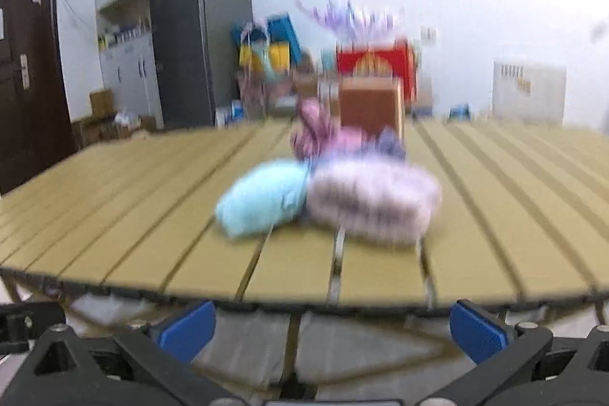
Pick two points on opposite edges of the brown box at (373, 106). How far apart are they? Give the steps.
Actual size ~ 7.6 cm
Edges: (338, 105), (404, 108)
Size in pixels = sqrt((404 - 338)**2 + (108 - 105)**2) = 66 px
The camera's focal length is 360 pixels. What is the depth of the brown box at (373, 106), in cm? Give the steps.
Distance from the camera = focal length * actual size / size in pixels = 360 * 7.6 / 66 = 41.5 cm
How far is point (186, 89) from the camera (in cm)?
213.7
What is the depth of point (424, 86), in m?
2.029
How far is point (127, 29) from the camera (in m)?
2.507
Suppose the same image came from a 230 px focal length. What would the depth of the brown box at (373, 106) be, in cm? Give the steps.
Distance from the camera = focal length * actual size / size in pixels = 230 * 7.6 / 66 = 26.5 cm
